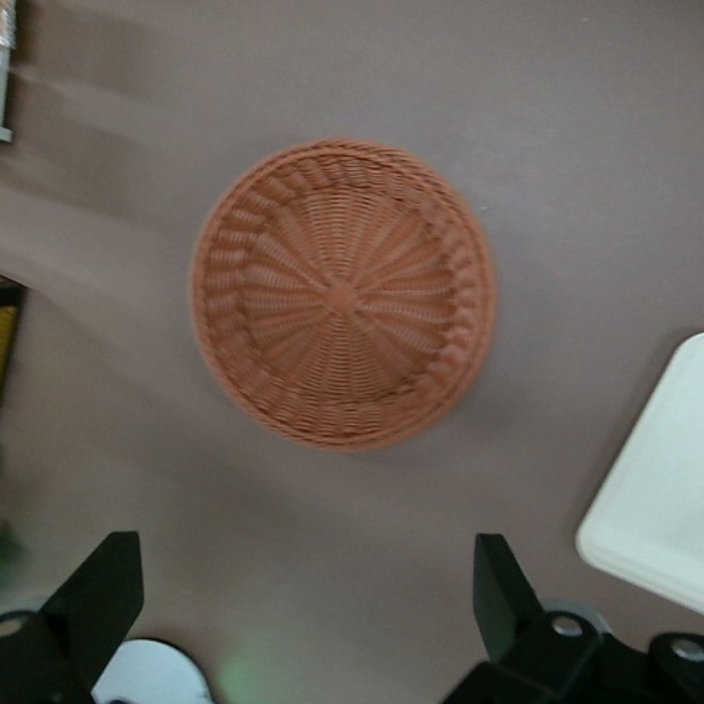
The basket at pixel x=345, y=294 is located forty-three centimetres from the end effector's fingertips.
